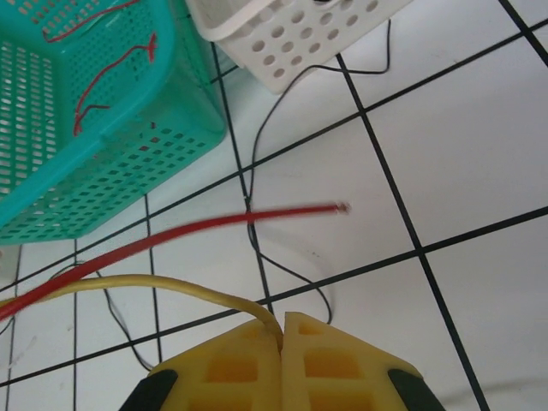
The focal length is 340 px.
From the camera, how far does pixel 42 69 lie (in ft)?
1.35

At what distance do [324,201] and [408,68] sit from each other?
104 millimetres

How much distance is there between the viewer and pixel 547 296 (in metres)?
0.16

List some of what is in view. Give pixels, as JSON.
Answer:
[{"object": "yellow cable", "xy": [164, 281]}, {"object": "red cable", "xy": [214, 224]}]

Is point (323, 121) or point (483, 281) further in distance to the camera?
point (323, 121)

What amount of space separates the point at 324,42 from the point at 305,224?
12.6cm

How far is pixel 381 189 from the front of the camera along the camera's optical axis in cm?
20.9

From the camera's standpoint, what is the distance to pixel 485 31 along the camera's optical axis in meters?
0.20

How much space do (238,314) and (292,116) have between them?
14.9 centimetres

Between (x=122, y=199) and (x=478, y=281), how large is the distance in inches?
10.47

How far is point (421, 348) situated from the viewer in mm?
177

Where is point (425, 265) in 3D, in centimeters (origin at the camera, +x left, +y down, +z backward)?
(-8.4, 3.1, -18.7)

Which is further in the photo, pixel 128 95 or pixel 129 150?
pixel 129 150

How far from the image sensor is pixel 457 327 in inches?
6.79

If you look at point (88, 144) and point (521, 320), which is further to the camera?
point (88, 144)

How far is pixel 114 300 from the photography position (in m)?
0.29

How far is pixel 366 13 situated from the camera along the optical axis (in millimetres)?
222

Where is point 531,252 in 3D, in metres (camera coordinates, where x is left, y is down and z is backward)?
(-0.128, 0.021, -0.166)
